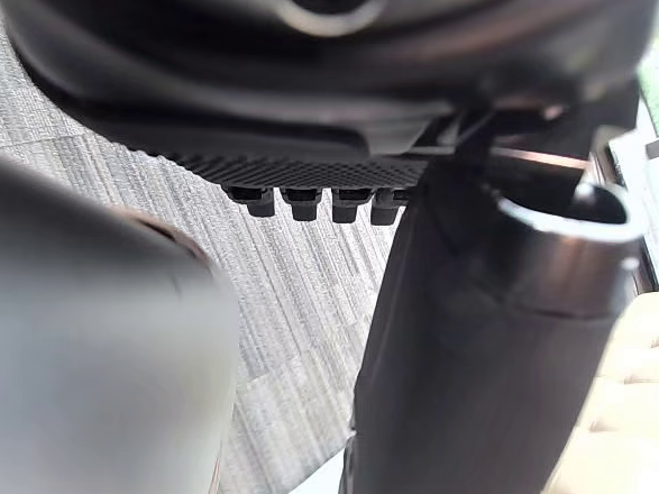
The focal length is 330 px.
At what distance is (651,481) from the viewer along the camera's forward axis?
0.52m

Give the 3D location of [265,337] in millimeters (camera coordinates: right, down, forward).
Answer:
(-124, 176, 640)

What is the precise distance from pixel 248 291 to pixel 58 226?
1.693 feet

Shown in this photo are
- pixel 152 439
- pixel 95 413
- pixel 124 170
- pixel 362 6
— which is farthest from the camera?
pixel 124 170

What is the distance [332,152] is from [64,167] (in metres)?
0.62

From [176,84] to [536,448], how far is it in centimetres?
8.2

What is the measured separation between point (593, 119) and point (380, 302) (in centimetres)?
4.7

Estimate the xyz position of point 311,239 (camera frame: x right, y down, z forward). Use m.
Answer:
(-0.039, -0.015, 0.721)

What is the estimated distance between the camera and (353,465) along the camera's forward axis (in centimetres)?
7.7

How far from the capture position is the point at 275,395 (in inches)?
24.77

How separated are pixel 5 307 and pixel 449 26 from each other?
0.11m

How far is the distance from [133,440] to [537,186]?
14.1cm

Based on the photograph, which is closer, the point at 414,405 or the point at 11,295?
the point at 414,405

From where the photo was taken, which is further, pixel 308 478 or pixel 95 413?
pixel 308 478

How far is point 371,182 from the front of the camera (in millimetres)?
81

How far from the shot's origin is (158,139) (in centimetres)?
6.3

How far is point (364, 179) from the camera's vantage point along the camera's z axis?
7.9cm

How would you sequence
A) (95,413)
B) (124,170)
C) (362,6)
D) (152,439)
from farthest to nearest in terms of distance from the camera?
(124,170) → (152,439) → (95,413) → (362,6)

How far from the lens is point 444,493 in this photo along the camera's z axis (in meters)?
0.06

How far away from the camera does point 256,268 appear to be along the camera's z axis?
652 mm

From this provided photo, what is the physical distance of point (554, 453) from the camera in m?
0.06

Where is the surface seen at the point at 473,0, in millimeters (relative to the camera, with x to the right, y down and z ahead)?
(16, -28, 39)

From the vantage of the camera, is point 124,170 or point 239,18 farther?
point 124,170
